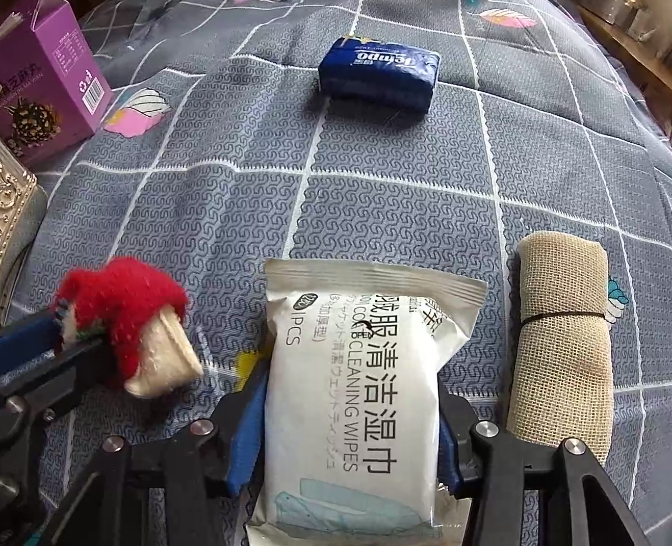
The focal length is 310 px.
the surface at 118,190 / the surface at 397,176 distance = 17 cm
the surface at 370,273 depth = 11 cm
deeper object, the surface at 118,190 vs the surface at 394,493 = the surface at 118,190
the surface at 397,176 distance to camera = 16 cm
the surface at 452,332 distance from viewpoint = 10 cm
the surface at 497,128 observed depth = 18 cm
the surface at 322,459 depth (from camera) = 8 cm
